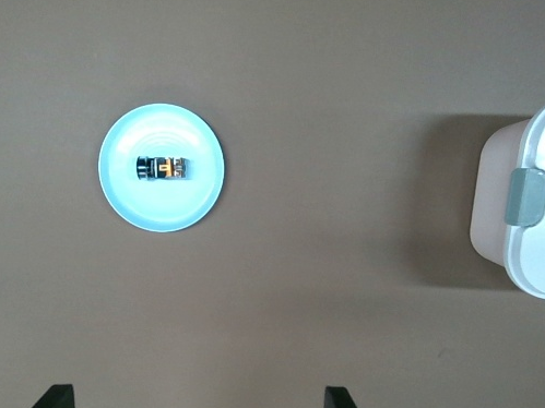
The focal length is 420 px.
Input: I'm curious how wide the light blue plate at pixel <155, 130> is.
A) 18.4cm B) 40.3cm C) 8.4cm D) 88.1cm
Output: A)
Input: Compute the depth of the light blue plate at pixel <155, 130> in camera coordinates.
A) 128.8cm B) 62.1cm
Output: B)
